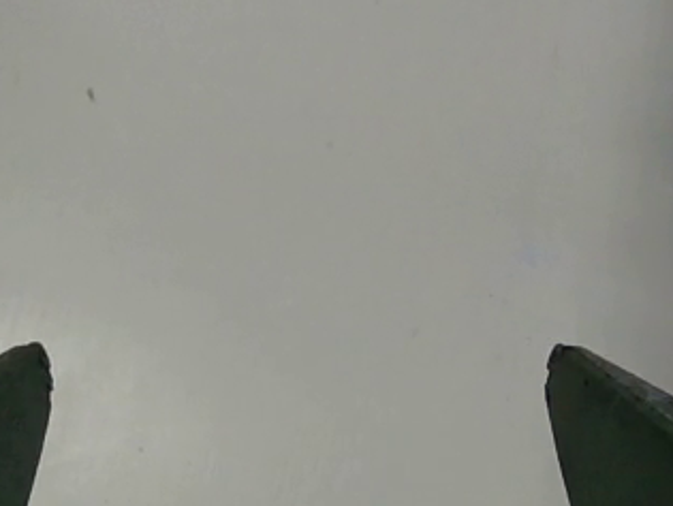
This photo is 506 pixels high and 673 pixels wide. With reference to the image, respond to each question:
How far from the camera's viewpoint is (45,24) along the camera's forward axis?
0.345 m

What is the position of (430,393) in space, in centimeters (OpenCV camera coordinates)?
(5.4, 8.2, 48.6)

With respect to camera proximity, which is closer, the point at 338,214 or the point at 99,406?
the point at 99,406

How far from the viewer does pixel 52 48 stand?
0.346m

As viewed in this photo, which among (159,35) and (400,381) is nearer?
(159,35)

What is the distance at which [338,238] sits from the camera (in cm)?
44.5

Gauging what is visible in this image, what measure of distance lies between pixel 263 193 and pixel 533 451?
0.863 feet

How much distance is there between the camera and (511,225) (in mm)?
536

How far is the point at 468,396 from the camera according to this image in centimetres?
50.8

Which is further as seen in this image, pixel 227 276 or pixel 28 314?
pixel 227 276

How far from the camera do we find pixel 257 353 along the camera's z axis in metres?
0.410

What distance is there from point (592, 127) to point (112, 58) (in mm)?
362

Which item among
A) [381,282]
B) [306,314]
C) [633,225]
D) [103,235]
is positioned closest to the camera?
[103,235]

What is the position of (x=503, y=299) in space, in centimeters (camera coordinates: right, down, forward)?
(10.4, 3.0, 53.0)

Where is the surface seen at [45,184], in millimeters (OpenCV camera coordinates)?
(-121, -28, 343)

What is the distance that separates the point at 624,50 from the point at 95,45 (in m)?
0.416

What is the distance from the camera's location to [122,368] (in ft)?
1.194

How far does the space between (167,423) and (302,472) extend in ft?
0.276

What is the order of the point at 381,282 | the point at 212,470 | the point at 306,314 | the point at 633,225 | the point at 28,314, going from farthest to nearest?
the point at 633,225 → the point at 381,282 → the point at 306,314 → the point at 212,470 → the point at 28,314

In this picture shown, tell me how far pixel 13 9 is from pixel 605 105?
421mm

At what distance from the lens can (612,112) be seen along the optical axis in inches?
24.07

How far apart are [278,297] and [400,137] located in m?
0.122

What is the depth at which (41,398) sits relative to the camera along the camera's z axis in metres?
0.142
